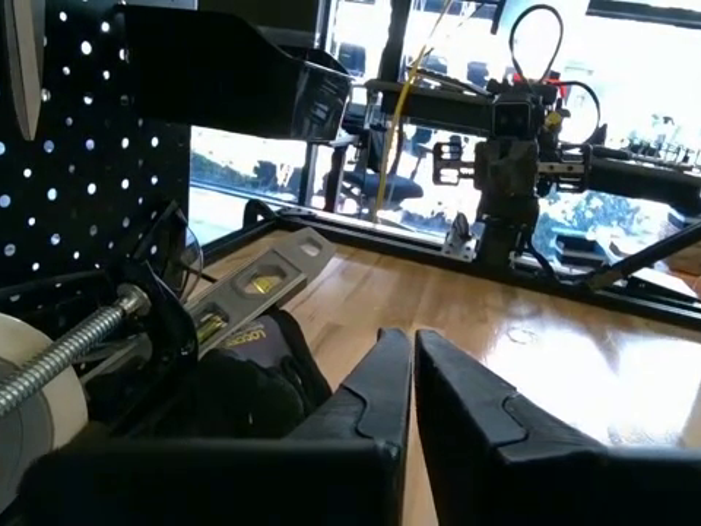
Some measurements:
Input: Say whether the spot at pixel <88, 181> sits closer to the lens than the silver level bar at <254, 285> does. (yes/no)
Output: Yes
